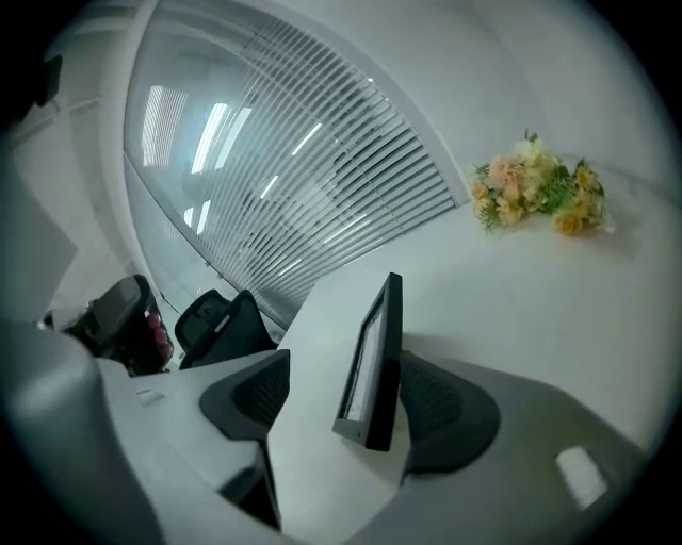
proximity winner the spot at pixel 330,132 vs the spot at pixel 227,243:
the spot at pixel 330,132
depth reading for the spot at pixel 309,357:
292 mm
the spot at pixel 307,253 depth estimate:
577 mm
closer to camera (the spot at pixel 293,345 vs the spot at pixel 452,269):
the spot at pixel 452,269
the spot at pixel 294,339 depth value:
382 mm
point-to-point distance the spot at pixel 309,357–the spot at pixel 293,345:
89 mm
